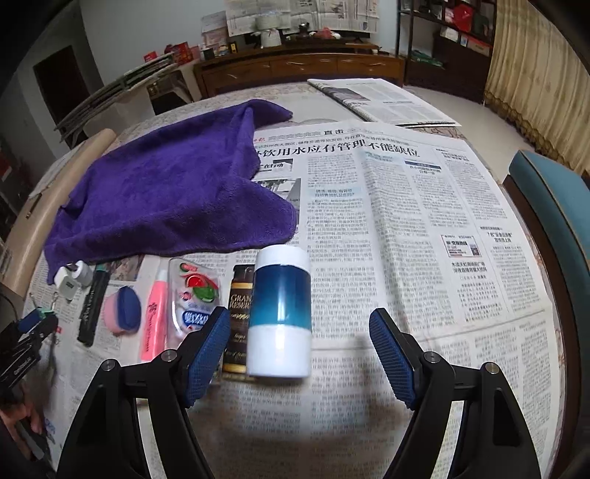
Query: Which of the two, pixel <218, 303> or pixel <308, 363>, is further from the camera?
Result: Pixel <218, 303>
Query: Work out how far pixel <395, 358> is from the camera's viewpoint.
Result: 7.5 centimeters
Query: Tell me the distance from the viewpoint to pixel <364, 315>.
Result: 14.1 centimeters
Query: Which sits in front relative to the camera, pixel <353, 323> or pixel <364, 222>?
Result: Pixel <353, 323>
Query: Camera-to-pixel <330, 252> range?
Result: 16.9 centimeters
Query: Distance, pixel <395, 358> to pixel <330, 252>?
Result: 10.3 centimeters
